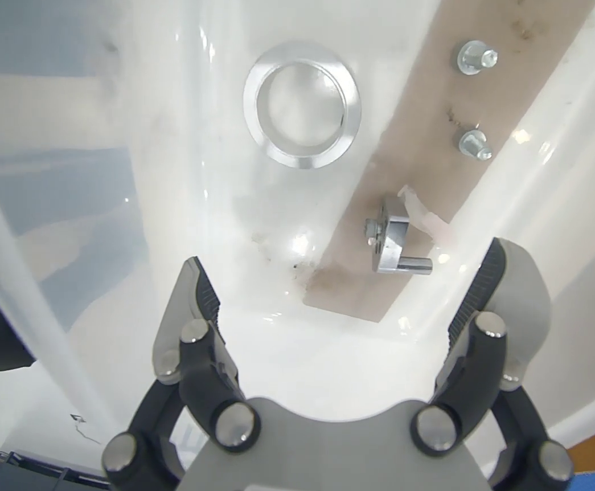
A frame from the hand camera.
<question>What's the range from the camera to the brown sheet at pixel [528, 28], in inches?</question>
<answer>Estimated at 3.7 in.</answer>
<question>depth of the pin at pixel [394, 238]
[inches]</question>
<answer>I'd estimate 5.2 in.</answer>
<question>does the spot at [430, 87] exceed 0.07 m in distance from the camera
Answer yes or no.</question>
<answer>Yes</answer>
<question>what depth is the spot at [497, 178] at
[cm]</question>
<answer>It's about 13.2 cm away.</answer>
